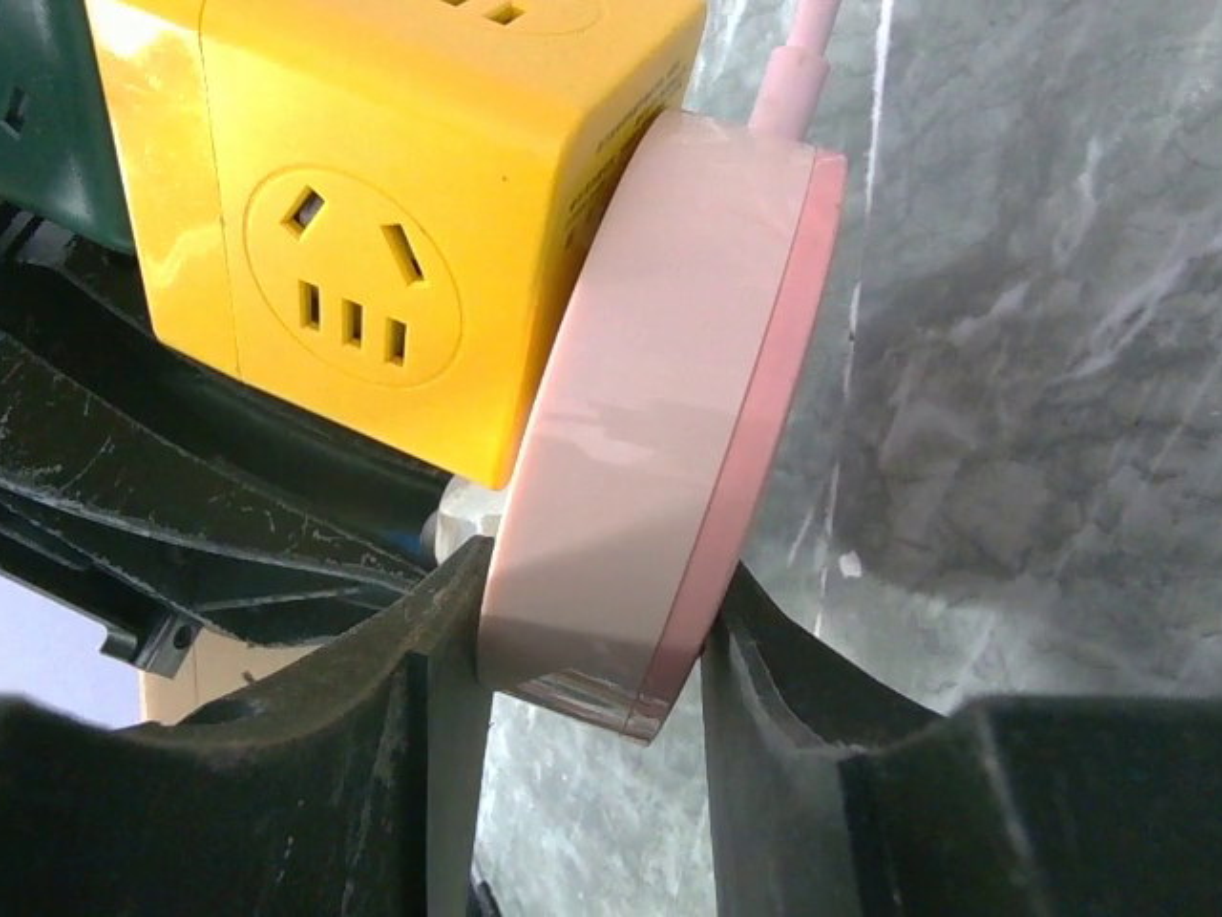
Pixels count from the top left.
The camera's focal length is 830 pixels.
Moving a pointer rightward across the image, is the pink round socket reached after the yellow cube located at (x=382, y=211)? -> yes
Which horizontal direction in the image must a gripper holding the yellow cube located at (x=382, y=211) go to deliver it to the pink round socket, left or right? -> right
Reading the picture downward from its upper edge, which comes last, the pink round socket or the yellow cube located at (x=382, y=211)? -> the pink round socket
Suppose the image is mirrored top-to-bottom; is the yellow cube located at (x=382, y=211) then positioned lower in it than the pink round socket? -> yes
